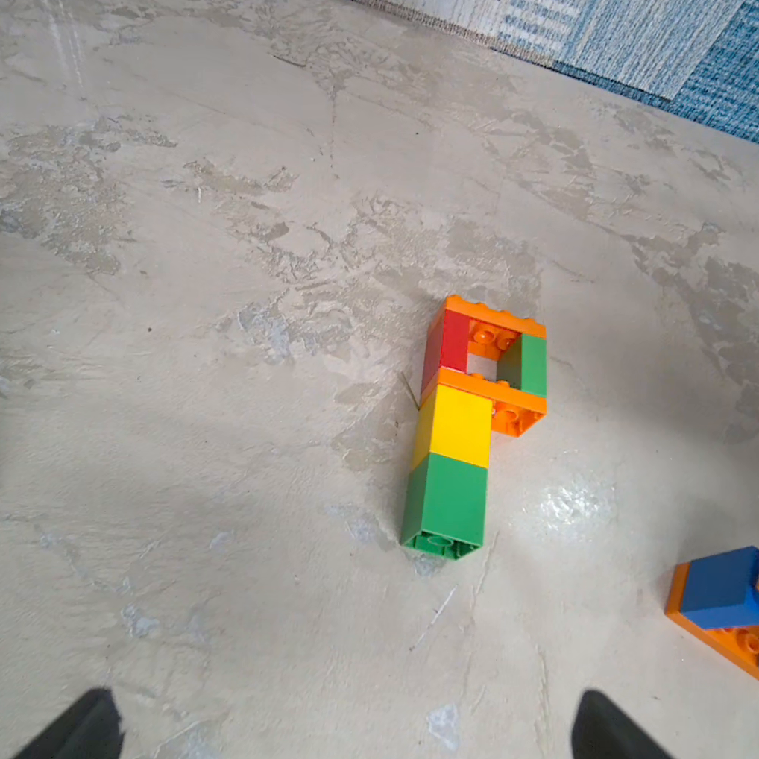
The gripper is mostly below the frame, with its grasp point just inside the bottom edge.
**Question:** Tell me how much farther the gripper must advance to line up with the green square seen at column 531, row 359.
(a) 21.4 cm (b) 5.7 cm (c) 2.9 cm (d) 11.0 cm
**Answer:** a

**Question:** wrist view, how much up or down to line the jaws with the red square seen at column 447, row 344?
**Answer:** up: 0.3 cm

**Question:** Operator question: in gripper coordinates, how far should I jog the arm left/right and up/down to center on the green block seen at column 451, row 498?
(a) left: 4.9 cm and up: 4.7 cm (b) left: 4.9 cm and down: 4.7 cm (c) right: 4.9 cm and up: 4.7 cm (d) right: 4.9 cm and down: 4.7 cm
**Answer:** d

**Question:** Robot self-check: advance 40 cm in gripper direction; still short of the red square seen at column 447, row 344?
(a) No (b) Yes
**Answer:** a

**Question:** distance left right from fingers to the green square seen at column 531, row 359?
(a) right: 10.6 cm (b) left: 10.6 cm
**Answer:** a

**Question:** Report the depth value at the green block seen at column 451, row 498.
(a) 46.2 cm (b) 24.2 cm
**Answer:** b

